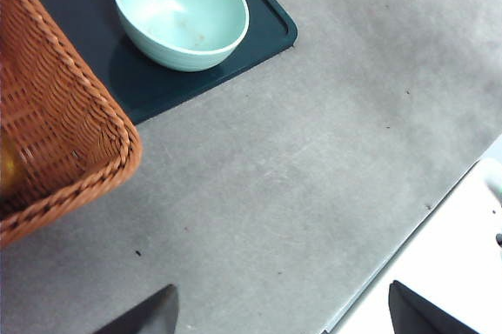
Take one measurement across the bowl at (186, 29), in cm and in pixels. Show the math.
Physical size ≈ 10.8 cm
Edge pixels: (124, 30), (246, 30)
Size in pixels = 246 - 124 = 122 px
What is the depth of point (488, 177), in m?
0.516
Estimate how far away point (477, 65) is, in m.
0.608
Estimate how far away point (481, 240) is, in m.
0.470
